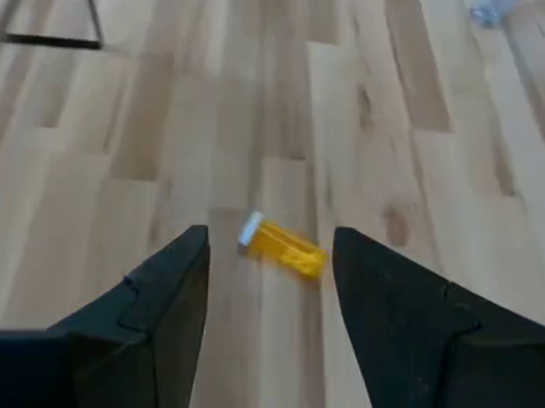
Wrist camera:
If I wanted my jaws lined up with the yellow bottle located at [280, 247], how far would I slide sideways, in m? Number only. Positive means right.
0.02
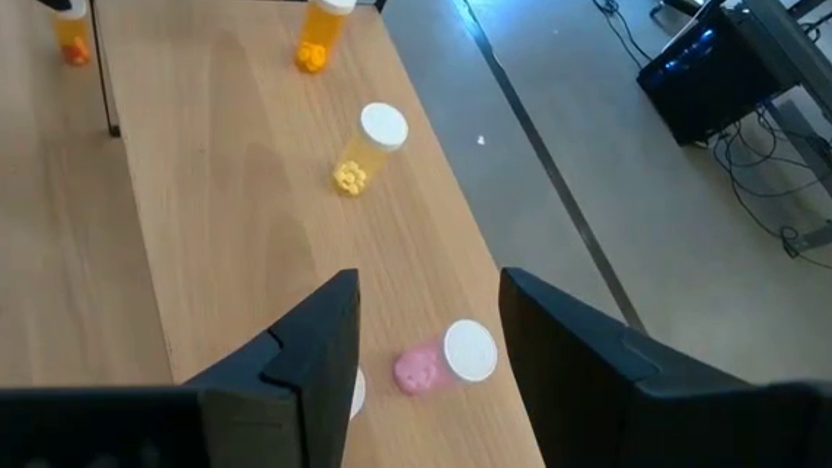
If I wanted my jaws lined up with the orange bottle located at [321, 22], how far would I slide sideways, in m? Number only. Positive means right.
-0.06
